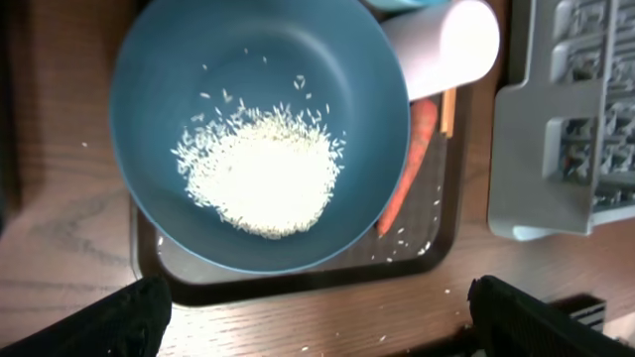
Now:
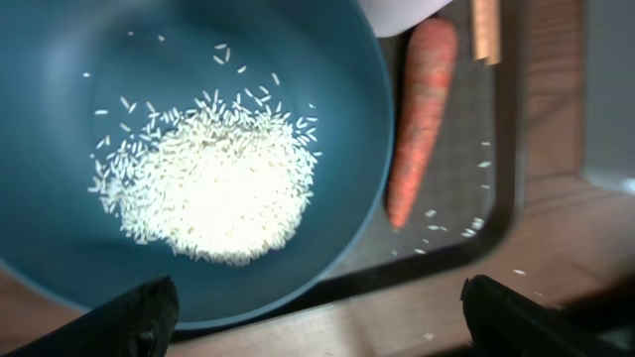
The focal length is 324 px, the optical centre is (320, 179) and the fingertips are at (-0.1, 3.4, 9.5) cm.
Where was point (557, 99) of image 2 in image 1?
[477, 171]
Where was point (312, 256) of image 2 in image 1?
[327, 241]
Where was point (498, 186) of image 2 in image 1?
[442, 221]
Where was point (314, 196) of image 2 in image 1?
[333, 197]
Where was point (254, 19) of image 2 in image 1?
[326, 66]
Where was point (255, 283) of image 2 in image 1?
[277, 253]
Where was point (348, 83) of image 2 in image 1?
[379, 122]
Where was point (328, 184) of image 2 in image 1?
[347, 190]
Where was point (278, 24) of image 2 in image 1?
[341, 74]
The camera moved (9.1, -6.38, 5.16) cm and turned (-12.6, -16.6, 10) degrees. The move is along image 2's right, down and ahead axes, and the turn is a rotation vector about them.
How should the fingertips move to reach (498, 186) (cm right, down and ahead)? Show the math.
Match in image 1: (442, 221)
Lens distortion: small
With the camera's turn undone = (442, 221) rotated by (12.6, 16.6, -10) degrees = (567, 115)
Shift in y = 115 - 186 = -71 px
Pixels from centre = 115 - 179 = -64 px
Depth = (focal length * move down - pixels from centre * move ahead) / shift = (324 * (-6.38) - (-64) * 5.16) / (-71) = (-2067.12 - (-330.24)) / (-71) = -1736.88 / (-71) = 24.5 cm
Right of the camera: about 13.6 cm
Down from the camera: about 0.6 cm
Offset = (right, down, depth) - fingertips = (13.6, 0.6, 24.5) - (-0.1, 3.4, 9.5) = (13.7, -2.8, 15.0) cm
Is that point where the fingertips would close? no
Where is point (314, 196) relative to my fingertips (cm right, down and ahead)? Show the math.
Match in image 1: (333, 197)
Lens distortion: small
With the camera's turn undone = (333, 197) rotated by (12.6, 16.6, -10) degrees = (428, 113)
Shift in x = 428 - 314 = 114 px
Pixels from centre = 428 - 320 = 108 px
Depth = (focal length * move right - pixels from centre * move ahead) / shift = (324 * 9.1 - 108 * 5.16) / 114 = (2948.4 - 557.28) / 114 = 2391.12 / 114 = 21.0 cm
Right of the camera = (x - centre x) * depth / focal length = (314 - 320) * 21.0 / 324 = -0.4 cm
Down from the camera = (y - centre y) * depth / focal length = (196 - 179) * 21.0 / 324 = 1.1 cm
Offset = (right, down, depth) - fingertips = (-0.4, 1.1, 21.0) - (-0.1, 3.4, 9.5) = (-0.3, -2.3, 11.5) cm
Is that point where the fingertips would close? no
